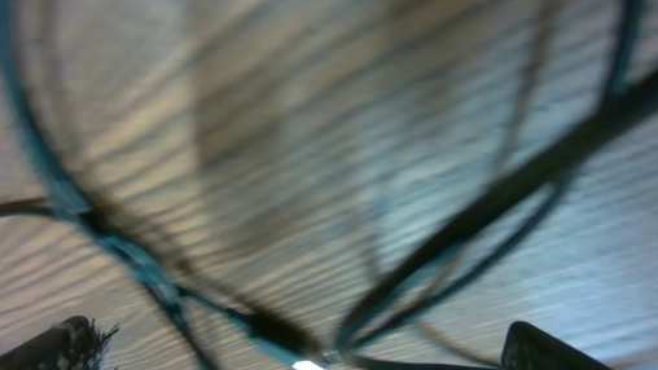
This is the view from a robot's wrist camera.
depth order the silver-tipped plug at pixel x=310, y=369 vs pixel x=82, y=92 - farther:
The silver-tipped plug at pixel x=310, y=369.
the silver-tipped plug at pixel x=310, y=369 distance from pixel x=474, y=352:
7.5 centimeters.
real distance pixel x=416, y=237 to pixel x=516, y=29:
7.0 centimeters.
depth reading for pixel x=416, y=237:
14.3 centimeters.
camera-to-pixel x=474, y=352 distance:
17.9 centimeters.
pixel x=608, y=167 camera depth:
11.8 centimeters.
